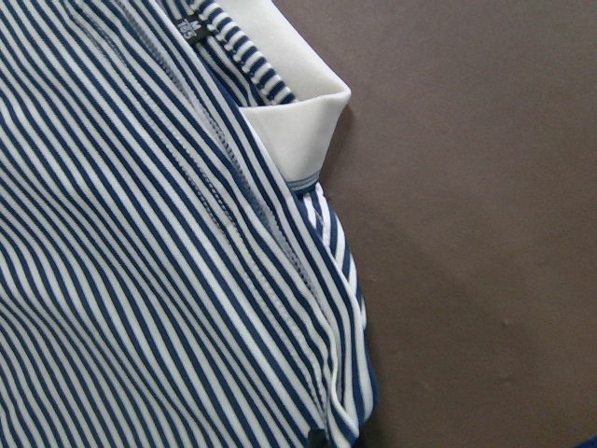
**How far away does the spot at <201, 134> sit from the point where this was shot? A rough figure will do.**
19 cm.

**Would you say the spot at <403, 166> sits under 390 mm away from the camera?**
Yes.

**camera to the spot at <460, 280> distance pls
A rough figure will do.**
19 cm.

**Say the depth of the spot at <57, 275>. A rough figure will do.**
21 cm.

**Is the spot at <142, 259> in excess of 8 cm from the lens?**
Yes.

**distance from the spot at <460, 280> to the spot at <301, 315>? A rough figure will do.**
7 cm.

